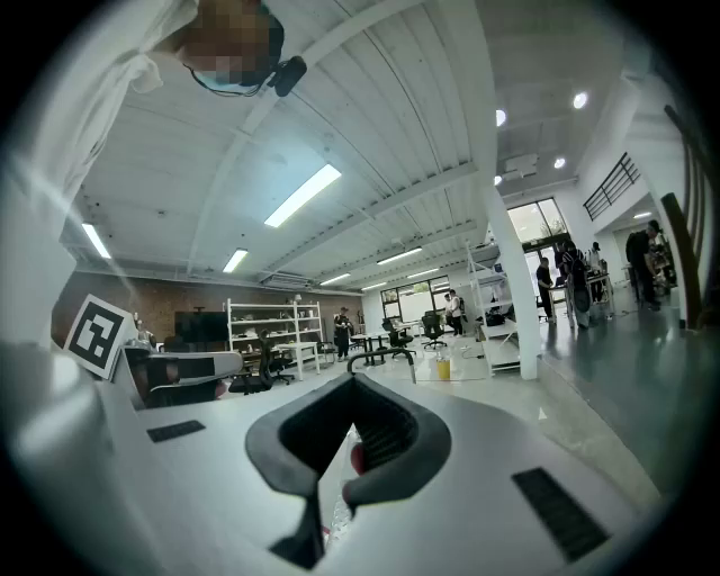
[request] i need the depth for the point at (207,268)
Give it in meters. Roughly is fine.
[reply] 3.27 m
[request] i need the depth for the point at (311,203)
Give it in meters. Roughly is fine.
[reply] 2.20 m
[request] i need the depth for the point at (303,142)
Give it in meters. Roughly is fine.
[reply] 1.29 m
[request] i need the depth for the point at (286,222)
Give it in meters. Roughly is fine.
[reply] 2.51 m
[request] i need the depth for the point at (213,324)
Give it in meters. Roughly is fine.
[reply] 3.03 m
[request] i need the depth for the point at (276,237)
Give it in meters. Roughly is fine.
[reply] 2.89 m
